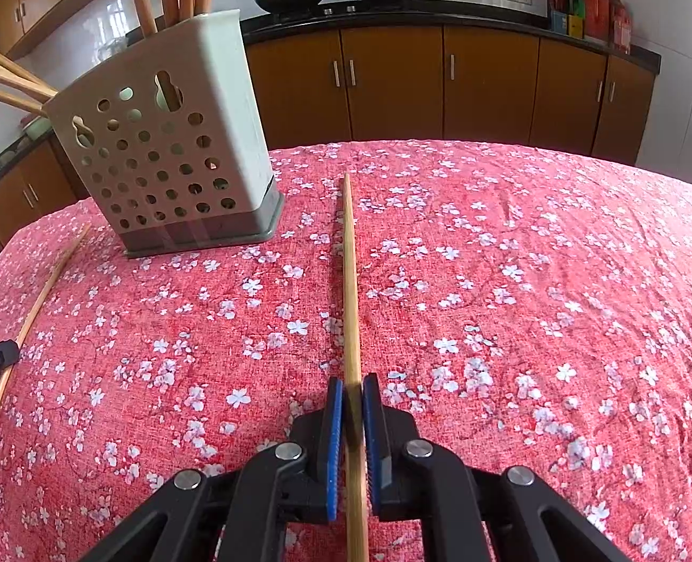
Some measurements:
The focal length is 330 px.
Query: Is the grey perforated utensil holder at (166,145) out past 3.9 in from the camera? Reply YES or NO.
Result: YES
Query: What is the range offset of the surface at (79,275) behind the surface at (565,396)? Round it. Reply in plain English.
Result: Just about 4 in.
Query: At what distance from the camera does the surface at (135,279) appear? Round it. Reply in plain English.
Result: Around 8 in.
